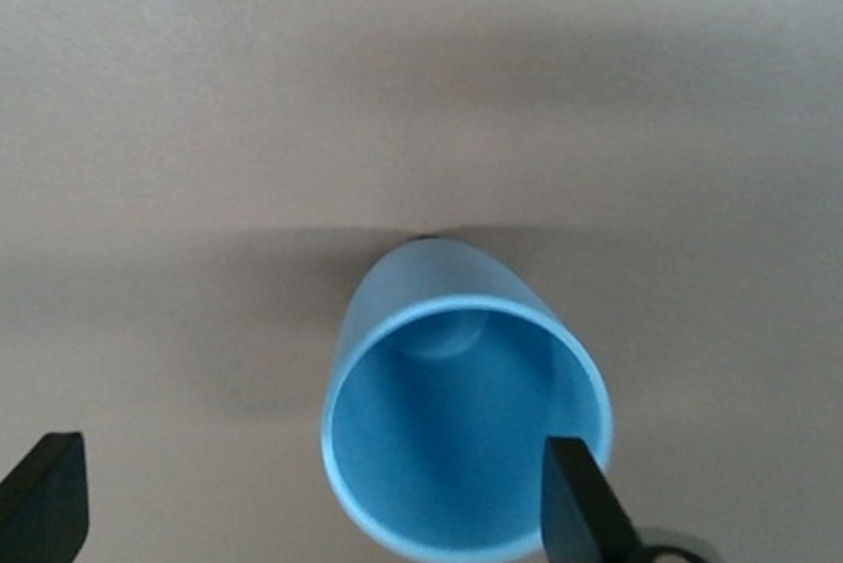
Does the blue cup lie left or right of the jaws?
Right.
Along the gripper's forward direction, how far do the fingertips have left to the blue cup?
~12.5 centimetres.
